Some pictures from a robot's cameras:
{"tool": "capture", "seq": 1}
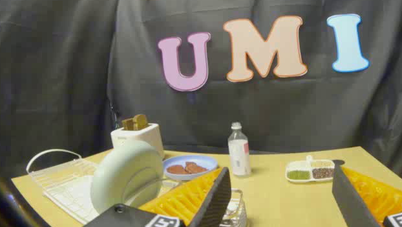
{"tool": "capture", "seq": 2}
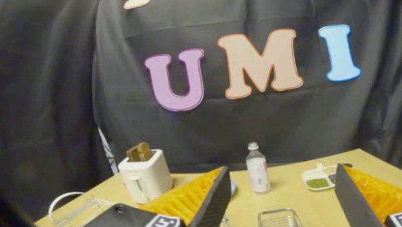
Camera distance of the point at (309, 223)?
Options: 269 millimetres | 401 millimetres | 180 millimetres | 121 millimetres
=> 401 millimetres
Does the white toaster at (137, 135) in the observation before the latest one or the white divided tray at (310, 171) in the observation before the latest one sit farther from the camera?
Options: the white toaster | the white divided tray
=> the white toaster
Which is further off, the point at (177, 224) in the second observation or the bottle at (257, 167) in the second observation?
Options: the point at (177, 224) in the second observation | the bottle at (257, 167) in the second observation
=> the bottle at (257, 167) in the second observation
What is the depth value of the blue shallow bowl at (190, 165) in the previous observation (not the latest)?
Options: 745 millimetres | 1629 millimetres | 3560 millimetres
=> 745 millimetres
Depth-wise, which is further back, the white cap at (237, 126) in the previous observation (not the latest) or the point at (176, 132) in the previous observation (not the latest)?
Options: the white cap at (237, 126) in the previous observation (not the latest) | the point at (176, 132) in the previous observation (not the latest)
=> the point at (176, 132) in the previous observation (not the latest)
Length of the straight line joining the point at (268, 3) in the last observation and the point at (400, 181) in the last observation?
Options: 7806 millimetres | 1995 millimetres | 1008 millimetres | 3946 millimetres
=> 1008 millimetres
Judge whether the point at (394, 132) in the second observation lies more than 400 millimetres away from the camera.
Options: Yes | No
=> Yes
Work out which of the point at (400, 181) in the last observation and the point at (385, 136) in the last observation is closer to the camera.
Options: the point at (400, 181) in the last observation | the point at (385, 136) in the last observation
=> the point at (400, 181) in the last observation
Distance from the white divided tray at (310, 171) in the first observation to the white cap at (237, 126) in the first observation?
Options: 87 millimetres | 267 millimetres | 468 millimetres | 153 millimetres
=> 267 millimetres
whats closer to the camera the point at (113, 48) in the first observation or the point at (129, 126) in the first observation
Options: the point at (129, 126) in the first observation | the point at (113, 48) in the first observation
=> the point at (129, 126) in the first observation
